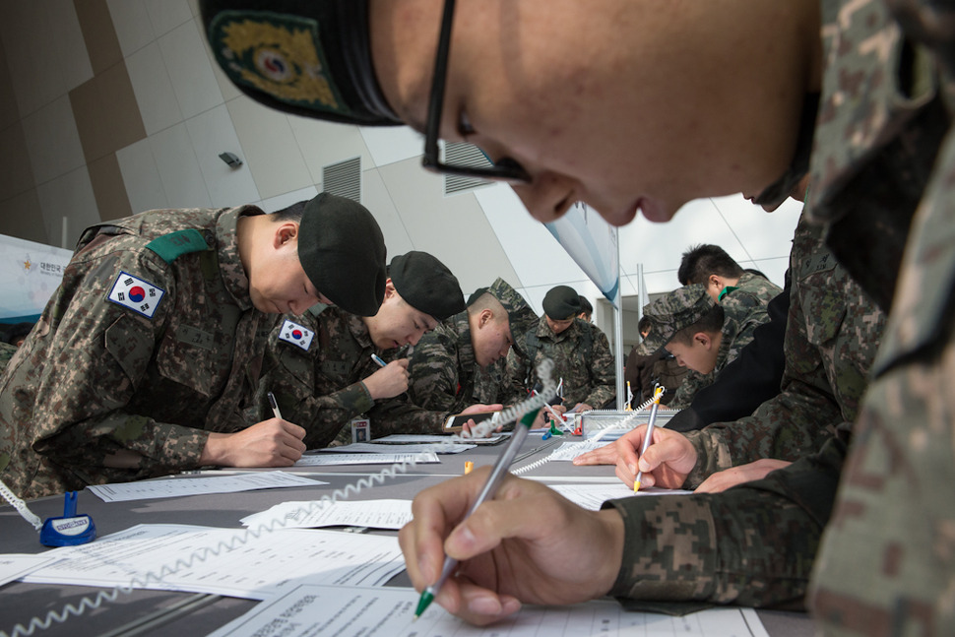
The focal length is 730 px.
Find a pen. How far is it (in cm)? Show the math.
Position in the image: (481, 498)
Opposite edges: (416, 618), (539, 408)
Apparent size = √((539 - 416)² + (618 - 408)²) = 243 px
Actual size ≈ 13.7 cm
Depth = focal length · actual size / apparent size = 730 · 13.7 / 243 = 41.2 cm
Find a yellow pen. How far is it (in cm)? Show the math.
Position in the image: (649, 432)
Opposite edges: (634, 492), (660, 386)
Apparent size = √((660 - 634)² + (492 - 386)²) = 109 px
Actual size ≈ 12.3 cm
Depth = focal length · actual size / apparent size = 730 · 12.3 / 109 = 82.4 cm
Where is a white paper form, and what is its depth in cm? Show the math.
Position in the image: (227, 565)
Opposite edges: (24, 580), (402, 559)
Apparent size = √((402 - 24)² + (580 - 559)²) = 379 px
Actual size ≈ 27.6 cm
Depth = focal length · actual size / apparent size = 730 · 27.6 / 379 = 53.2 cm
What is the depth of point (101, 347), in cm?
99.2
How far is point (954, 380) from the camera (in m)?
0.210
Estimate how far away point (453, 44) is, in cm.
37.2
